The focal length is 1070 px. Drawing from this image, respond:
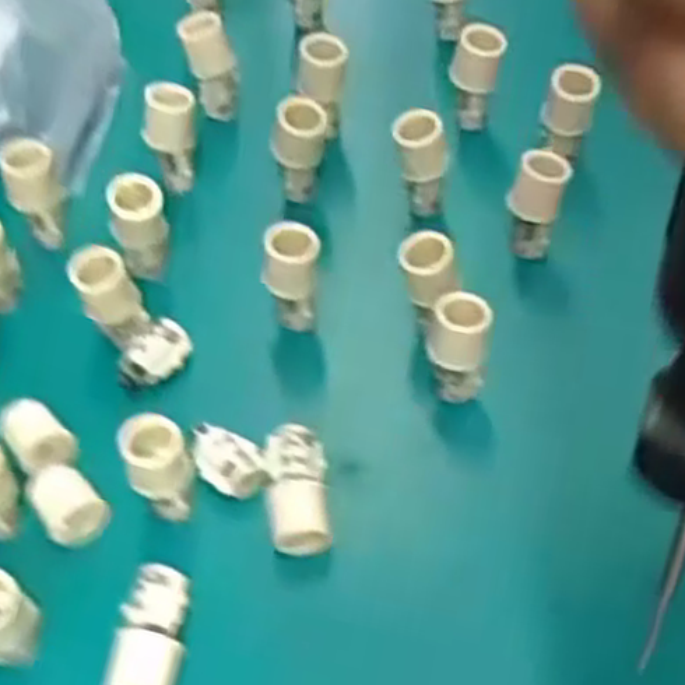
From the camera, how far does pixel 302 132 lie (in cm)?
42.2

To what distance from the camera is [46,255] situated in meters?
0.451

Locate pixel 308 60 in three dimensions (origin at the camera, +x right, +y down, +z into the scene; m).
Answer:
(-0.013, -0.109, 0.443)

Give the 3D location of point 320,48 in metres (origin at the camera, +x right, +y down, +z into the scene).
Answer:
(-0.008, -0.114, 0.443)

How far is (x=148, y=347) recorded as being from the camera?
1.287 ft

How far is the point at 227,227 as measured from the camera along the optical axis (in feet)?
1.542

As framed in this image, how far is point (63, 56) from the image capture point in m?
0.467

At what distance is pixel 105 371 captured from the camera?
440 mm

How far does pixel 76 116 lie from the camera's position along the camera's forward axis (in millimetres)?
471

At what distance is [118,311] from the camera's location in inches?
15.34

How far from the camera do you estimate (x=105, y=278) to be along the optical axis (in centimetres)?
38.9

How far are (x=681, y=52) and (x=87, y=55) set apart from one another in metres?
0.378

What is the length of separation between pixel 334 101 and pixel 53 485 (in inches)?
7.86

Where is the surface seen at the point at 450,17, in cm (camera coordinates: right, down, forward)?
(4.9, -14.1, 49.2)
